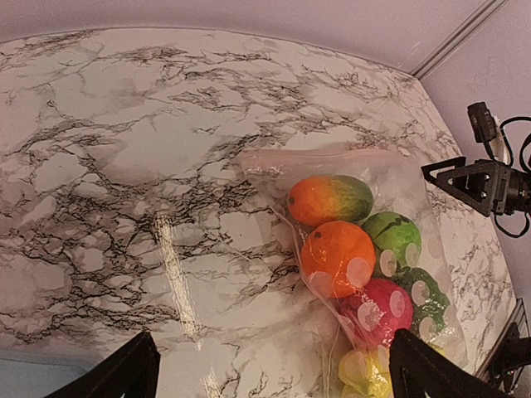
Say whether the arm needs to shift left or right to align with the bag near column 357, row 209.
Answer: Right.
How far ahead along the tool axis is the bag from the TCP? Use inches. Roughly is fine. Spell it out.
Answer: Eight inches.
